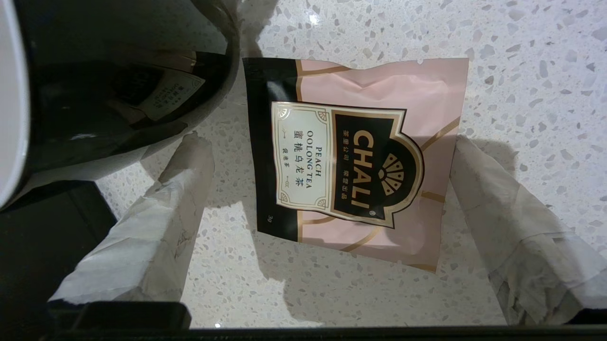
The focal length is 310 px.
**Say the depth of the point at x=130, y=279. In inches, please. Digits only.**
2.5

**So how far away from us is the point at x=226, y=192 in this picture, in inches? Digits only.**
6.5

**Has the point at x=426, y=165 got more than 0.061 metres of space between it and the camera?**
yes

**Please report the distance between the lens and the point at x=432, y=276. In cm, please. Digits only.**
14.1

